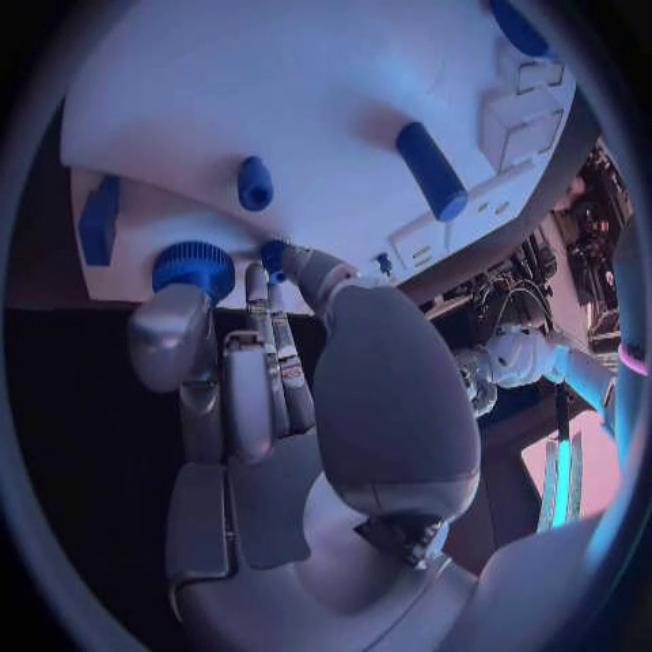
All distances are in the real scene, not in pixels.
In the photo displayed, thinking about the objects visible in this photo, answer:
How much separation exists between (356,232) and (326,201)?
5.1 cm

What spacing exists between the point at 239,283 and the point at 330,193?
100 millimetres

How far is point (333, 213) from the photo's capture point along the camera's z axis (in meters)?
0.11

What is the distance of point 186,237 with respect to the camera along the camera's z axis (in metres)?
0.08

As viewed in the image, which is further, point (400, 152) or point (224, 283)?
point (224, 283)

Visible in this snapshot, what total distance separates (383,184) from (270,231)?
7.2cm

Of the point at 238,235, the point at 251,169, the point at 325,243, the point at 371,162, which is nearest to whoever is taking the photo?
the point at 251,169

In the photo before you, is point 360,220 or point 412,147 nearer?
point 412,147

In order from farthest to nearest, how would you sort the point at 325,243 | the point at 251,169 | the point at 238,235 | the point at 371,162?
the point at 325,243, the point at 238,235, the point at 371,162, the point at 251,169

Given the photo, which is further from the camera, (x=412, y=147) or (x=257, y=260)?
(x=257, y=260)

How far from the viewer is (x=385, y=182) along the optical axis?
3.59 inches

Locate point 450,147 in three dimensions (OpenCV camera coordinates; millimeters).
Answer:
(77, -85, 73)

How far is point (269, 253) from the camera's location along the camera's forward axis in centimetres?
11.6

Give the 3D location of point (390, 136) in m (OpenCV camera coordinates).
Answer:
(0.031, -0.068, 0.062)

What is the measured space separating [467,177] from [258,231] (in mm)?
164

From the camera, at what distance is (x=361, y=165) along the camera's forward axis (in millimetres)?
76

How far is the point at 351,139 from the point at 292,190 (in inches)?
1.34

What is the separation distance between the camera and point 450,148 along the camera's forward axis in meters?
0.07

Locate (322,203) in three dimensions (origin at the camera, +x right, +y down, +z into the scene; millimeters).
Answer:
(1, -55, 95)

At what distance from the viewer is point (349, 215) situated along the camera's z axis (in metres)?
0.11

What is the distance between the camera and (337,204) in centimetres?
10.0

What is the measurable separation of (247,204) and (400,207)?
115mm

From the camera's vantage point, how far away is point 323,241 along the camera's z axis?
134 millimetres
